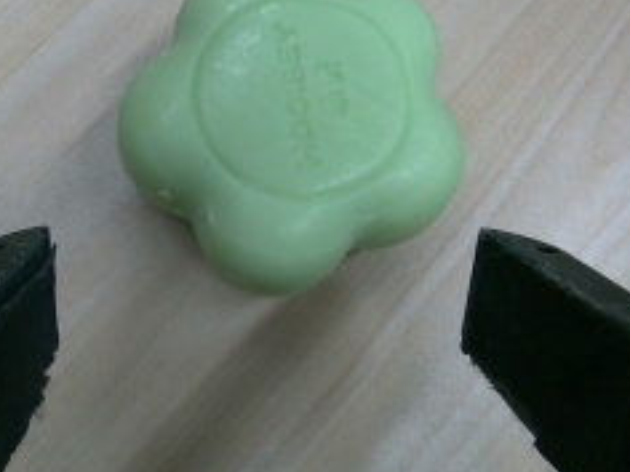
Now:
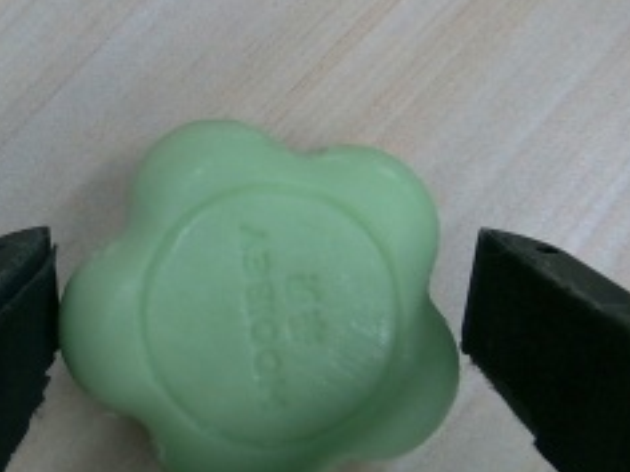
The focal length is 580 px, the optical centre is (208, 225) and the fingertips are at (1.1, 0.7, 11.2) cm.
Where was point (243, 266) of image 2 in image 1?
[278, 55]
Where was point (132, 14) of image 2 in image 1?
out of view
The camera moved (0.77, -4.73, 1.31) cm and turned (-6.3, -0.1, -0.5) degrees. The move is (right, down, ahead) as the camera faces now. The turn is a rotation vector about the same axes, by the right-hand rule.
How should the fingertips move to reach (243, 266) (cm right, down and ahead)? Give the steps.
In image 1: (278, 55)
Lens distortion: small
Without the rotation = (278, 55) rotated by (6.3, 0.1, 0.5) degrees = (284, -16)
Parallax in y = -16 - 266 = -282 px
Pixels from centre = -16 - 225 = -241 px
Depth = (focal length · move down - pixels from centre · move ahead) / parallax = (580 · (-4.73) - (-241) · 1.31) / (-282) = (-2743.4 - (-315.71)) / (-282) = -2427.69 / (-282) = 8.6 cm
Right of the camera = (x - centre x) · depth / focal length = (243 - 208) · 8.6 / 580 = 0.5 cm
Down from the camera = (y - centre y) · depth / focal length = (266 - 225) · 8.6 / 580 = 0.6 cm
From the fingertips = (right, down, depth) - fingertips = (0.5, 0.6, 8.6) - (1.1, 0.7, 11.2) = (-0.6, -0.1, -2.6) cm
Between the fingers? maybe
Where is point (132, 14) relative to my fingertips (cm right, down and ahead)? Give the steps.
In image 1: out of view, so can't triangulate
Estimated depth ≈ 12.6 cm
Right of the camera = (x - centre x) · depth / focal length = (132 - 208) · 12.6 / 580 = -1.7 cm
Down from the camera = (y - centre y) · depth / focal length = (14 - 225) · 12.6 / 580 = -4.6 cm
From the fingertips = (right, down, depth) - fingertips = (-1.7, -4.6, 12.6) - (1.1, 0.7, 11.2) = (-2.8, -5.3, 1.4) cm
Between the fingers? no
